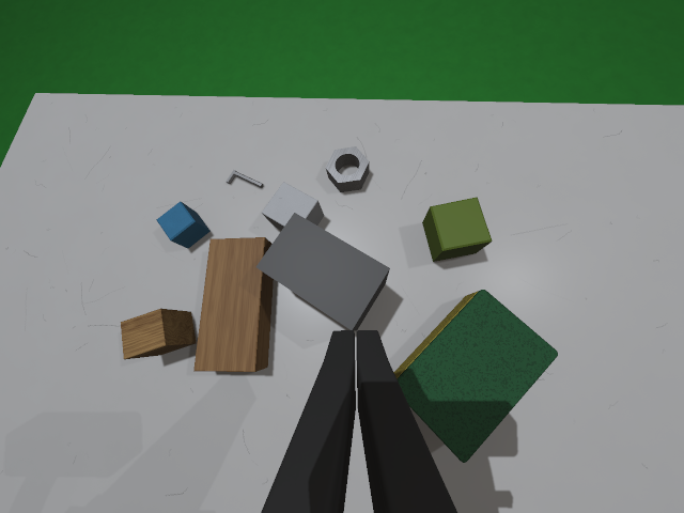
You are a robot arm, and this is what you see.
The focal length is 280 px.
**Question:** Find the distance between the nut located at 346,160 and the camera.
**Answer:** Approx. 11.7 inches

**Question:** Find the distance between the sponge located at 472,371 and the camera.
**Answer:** Approx. 8.1 inches

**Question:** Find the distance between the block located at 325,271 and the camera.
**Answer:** Approx. 8.1 inches

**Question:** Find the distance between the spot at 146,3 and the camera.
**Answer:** Approx. 70.2 inches

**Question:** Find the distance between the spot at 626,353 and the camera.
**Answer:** Approx. 9.2 inches

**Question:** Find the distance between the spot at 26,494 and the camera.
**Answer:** Approx. 10.0 inches

